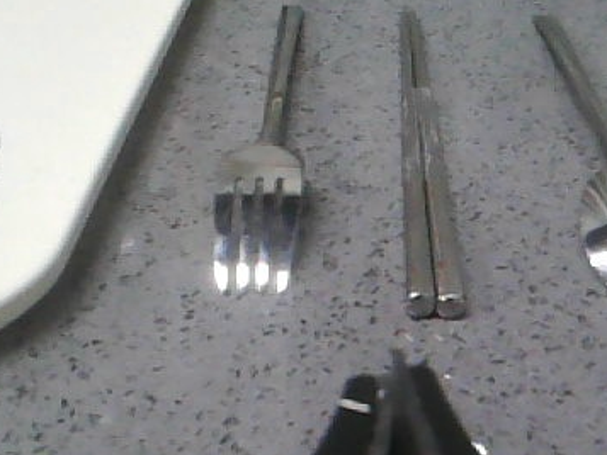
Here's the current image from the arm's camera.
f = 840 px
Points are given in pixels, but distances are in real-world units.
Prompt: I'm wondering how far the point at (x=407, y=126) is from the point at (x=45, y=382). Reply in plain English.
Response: Straight-line distance, the point at (x=45, y=382) to the point at (x=407, y=126): 138 mm.

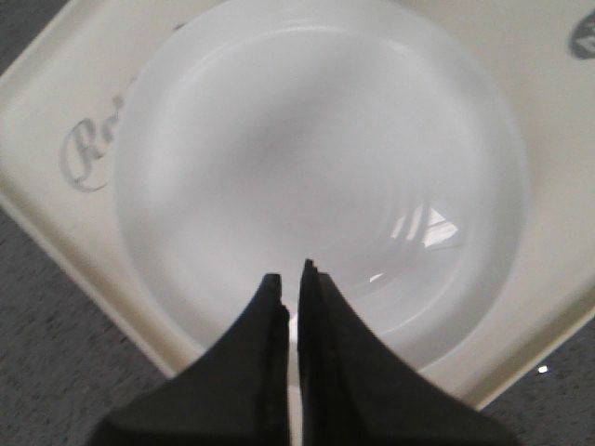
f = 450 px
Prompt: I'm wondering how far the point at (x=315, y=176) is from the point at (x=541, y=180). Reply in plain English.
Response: Straight-line distance, the point at (x=541, y=180) to the point at (x=315, y=176): 104 mm.

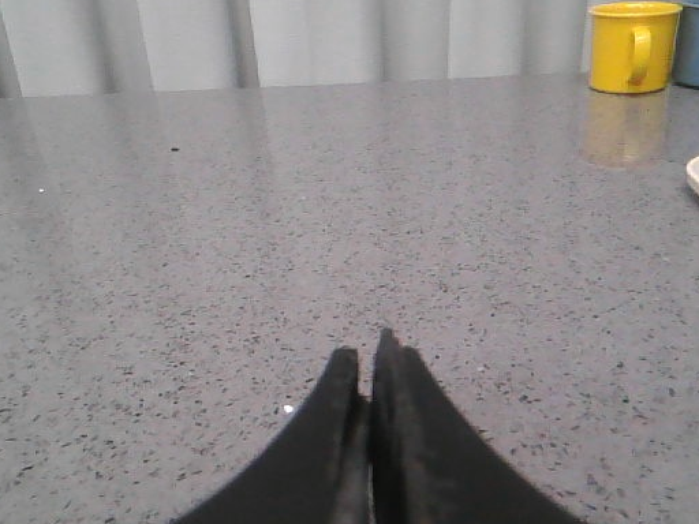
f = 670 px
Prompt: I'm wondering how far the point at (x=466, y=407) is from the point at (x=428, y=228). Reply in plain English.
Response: Straight-line distance, the point at (x=428, y=228) to the point at (x=466, y=407): 151 mm.

